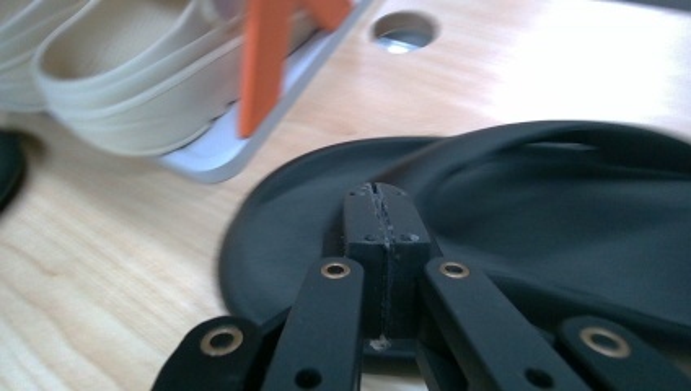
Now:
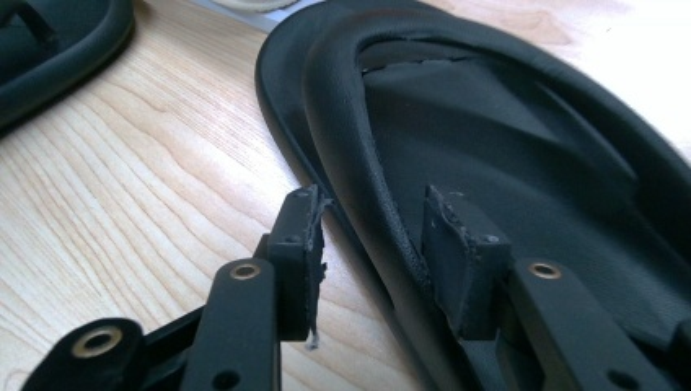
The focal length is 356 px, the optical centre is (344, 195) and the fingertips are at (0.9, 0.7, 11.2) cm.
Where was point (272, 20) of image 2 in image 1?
[173, 161]
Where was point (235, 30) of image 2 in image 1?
[135, 167]
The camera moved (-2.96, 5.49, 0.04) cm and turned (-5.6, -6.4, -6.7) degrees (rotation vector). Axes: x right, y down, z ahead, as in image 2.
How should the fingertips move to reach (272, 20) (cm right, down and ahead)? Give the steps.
Match in image 1: (173, 161)
Lens distortion: small
With the camera's turn undone = (173, 161) rotated by (5.6, 6.4, 6.7) degrees = (224, 111)
Parallax in y = 111 - 20 = 91 px
Pixels from centre = 111 - 195 = -84 px
Depth = (focal length * move down - pixels from centre * move ahead) / parallax = (356 * 5.49 - (-84) * 0.04) / 91 = (1954.44 - (-3.36)) / 91 = 1957.8 / 91 = 21.5 cm
Right of the camera = (x - centre x) * depth / focal length = (272 - 344) * 21.5 / 356 = -4.3 cm
Down from the camera = (y - centre y) * depth / focal length = (20 - 195) * 21.5 / 356 = -10.6 cm
Offset = (right, down, depth) - fingertips = (-4.3, -10.6, 21.5) - (0.9, 0.7, 11.2) = (-5.2, -11.3, 10.3) cm
Is that point where the fingertips would close? no
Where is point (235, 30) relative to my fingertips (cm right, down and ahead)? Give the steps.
Match in image 1: (135, 167)
Lens distortion: small
With the camera's turn undone = (135, 167) rotated by (5.6, 6.4, 6.7) degrees = (189, 113)
Parallax in y = 113 - 30 = 83 px
Pixels from centre = 113 - 195 = -82 px
Depth = (focal length * move down - pixels from centre * move ahead) / parallax = (356 * 5.49 - (-82) * 0.04) / 83 = (1954.44 - (-3.28)) / 83 = 1957.72 / 83 = 23.6 cm
Right of the camera ≈ -7.3 cm
Down from the camera ≈ -11.0 cm
Offset = (right, down, depth) - fingertips = (-7.3, -11.0, 23.6) - (0.9, 0.7, 11.2) = (-8.2, -11.7, 12.4) cm
Is that point where the fingertips would close? no
